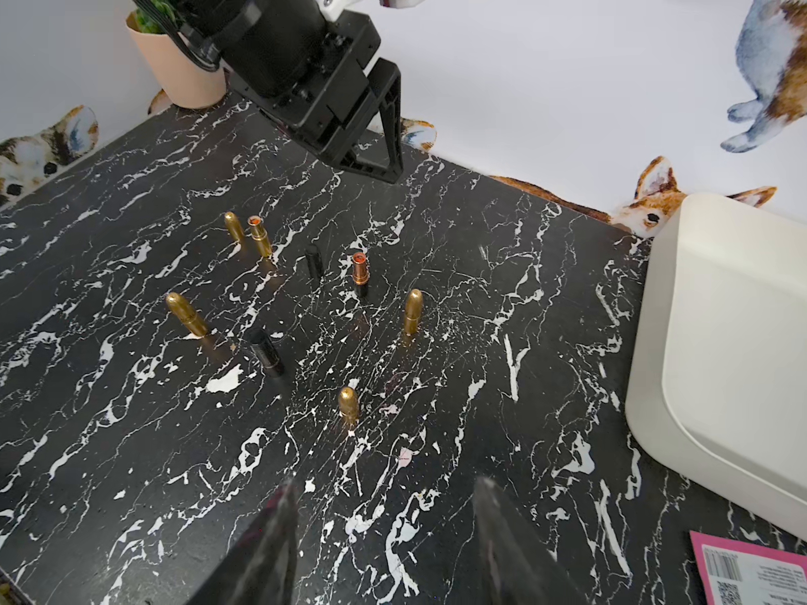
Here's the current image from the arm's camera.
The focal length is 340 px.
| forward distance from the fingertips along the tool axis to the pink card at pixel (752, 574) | 12 cm |
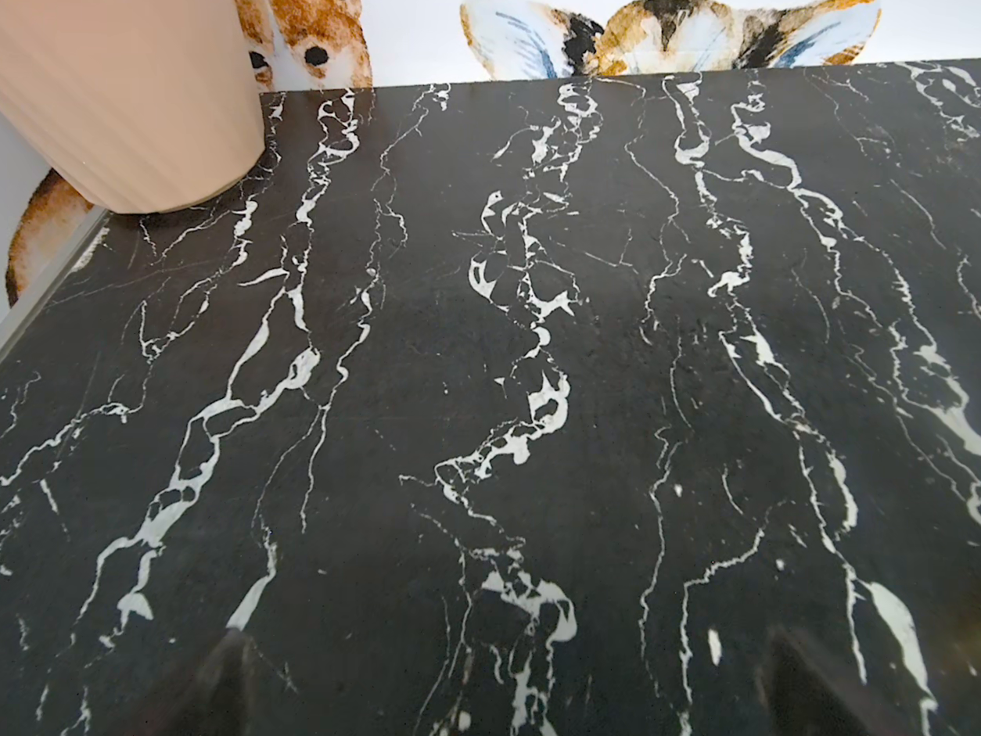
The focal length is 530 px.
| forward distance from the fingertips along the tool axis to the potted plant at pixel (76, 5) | 19 cm |
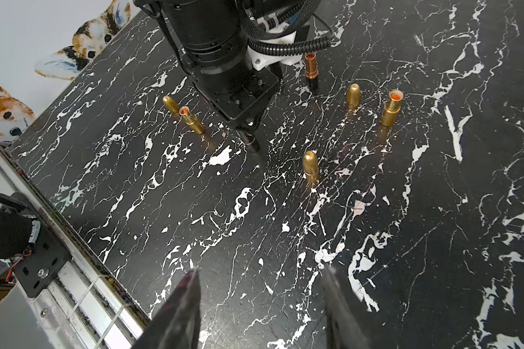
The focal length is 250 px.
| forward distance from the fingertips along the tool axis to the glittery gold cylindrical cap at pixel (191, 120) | 31 cm |
